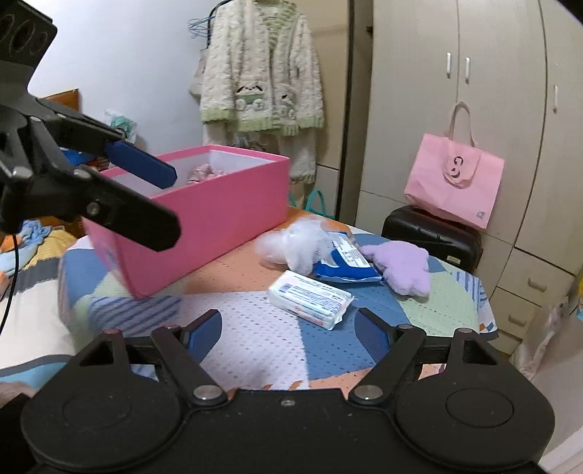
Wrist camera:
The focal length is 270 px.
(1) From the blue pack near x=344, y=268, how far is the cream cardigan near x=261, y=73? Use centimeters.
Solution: 94.8 cm
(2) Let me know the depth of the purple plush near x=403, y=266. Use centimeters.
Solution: 30.2 cm
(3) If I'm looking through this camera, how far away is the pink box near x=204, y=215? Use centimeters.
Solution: 30.8 cm
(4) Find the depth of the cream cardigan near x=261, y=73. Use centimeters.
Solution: 90.2 cm
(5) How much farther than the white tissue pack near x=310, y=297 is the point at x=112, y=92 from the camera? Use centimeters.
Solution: 76.1 cm
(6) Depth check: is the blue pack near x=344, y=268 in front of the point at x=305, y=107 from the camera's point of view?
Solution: Yep
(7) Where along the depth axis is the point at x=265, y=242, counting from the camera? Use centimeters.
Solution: 32.3 cm
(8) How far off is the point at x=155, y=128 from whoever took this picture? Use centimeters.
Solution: 130.2 cm
